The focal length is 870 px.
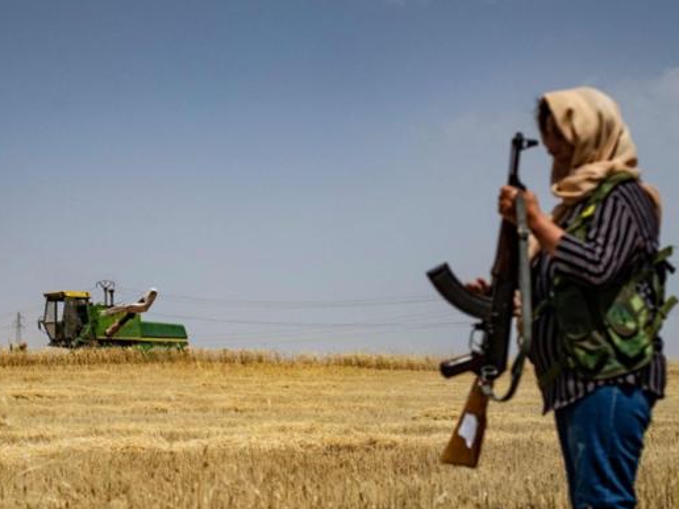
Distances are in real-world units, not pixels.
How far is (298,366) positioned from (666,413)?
13843 millimetres

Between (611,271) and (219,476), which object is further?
(219,476)

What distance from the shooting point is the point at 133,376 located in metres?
22.3

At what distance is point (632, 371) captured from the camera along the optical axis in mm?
3113

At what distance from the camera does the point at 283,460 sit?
27.0 feet

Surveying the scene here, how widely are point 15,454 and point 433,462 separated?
13.9ft

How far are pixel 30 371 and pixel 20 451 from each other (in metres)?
15.0

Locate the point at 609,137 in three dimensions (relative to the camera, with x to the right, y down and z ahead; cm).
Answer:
(98, -42, 323)

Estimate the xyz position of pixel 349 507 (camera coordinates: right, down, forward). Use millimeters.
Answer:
(57, 1509, 5170)

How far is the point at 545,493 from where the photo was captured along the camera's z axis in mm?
5712

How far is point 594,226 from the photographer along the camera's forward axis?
3.10 metres

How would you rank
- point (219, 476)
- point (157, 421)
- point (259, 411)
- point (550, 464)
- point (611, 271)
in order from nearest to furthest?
1. point (611, 271)
2. point (219, 476)
3. point (550, 464)
4. point (157, 421)
5. point (259, 411)

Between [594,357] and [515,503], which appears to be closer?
[594,357]

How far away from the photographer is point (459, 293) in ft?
12.5

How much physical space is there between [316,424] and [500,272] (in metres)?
8.95

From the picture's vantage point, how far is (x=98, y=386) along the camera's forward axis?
19.3 meters

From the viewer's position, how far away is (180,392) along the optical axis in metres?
18.8

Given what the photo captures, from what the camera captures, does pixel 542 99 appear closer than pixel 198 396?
Yes

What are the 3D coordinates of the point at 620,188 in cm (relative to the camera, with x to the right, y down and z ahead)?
(99, -23, 315)

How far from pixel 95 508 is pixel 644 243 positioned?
12.1ft

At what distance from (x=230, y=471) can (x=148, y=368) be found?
1786 cm

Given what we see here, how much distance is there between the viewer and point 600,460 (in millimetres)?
3162

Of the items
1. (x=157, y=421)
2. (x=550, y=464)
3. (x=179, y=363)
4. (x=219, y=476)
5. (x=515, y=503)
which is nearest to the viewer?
(x=515, y=503)
